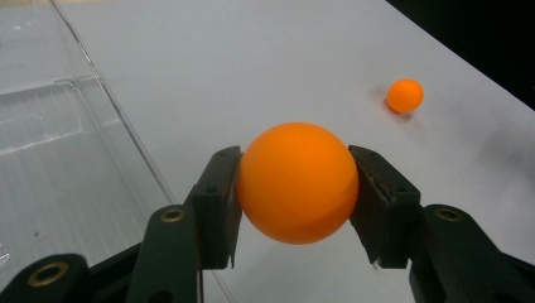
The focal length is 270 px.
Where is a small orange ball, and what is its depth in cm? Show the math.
Pixel: (405, 91)
Endpoints: (393, 84), (416, 107)
Apparent size = sqrt((416 - 393)**2 + (107 - 84)**2) = 33 px
Physical size ~ 3.8 cm
Depth = focal length * physical size / apparent size = 270 * 3.8 / 33 = 31.1 cm
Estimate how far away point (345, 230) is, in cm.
22.7
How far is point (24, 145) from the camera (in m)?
0.193
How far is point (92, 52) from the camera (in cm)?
25.8
